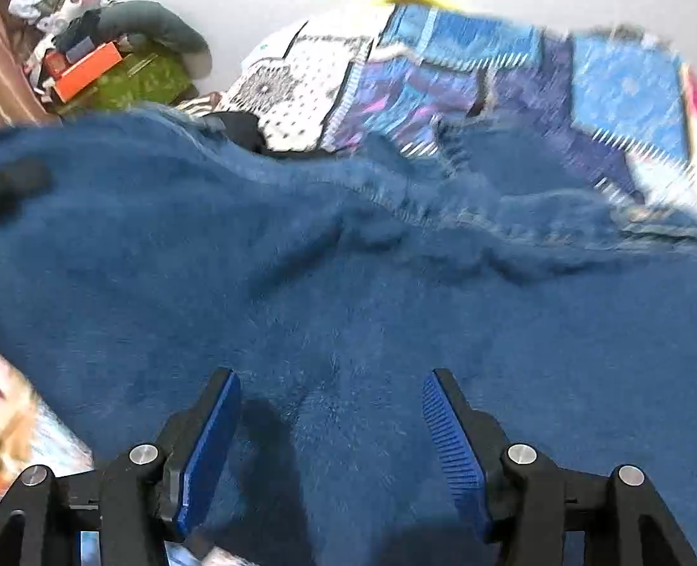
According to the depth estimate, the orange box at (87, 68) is 99 cm from the camera.
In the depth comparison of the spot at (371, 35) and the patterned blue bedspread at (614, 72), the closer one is the patterned blue bedspread at (614, 72).
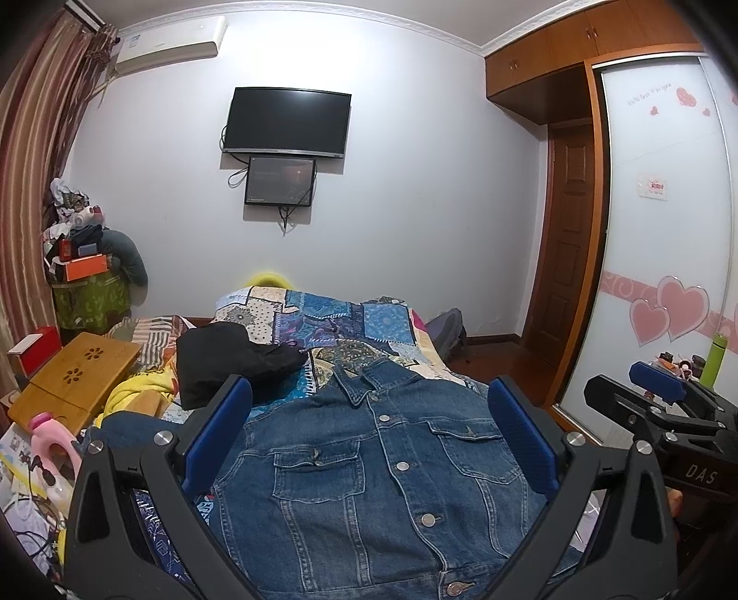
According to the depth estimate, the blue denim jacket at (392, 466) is 32 cm from the camera.
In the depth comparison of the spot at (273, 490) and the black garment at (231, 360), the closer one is the spot at (273, 490).
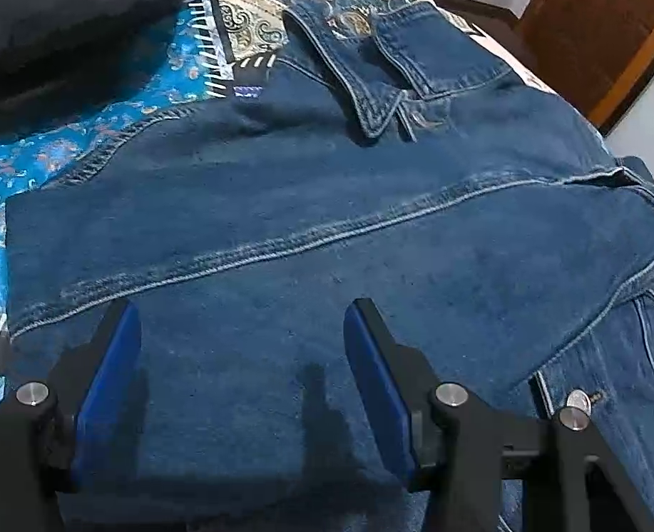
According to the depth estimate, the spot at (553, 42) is 173 cm from the camera.
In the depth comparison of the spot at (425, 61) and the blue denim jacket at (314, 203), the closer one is the blue denim jacket at (314, 203).
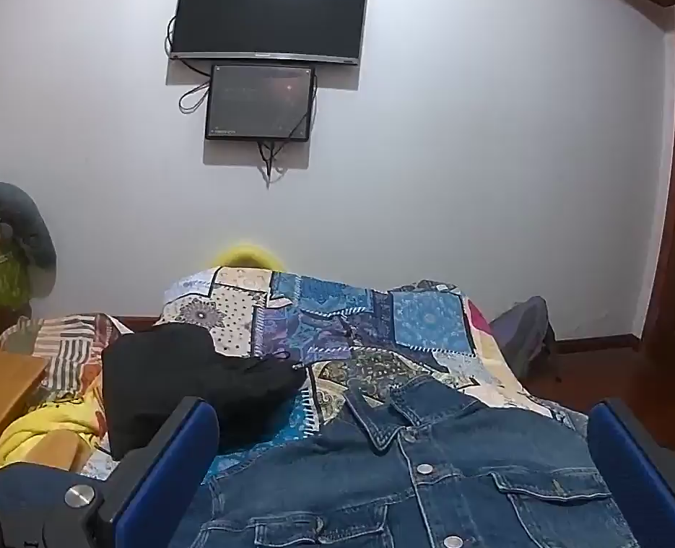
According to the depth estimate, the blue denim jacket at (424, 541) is 32 cm from the camera.
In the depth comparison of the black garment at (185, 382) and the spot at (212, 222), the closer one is the black garment at (185, 382).
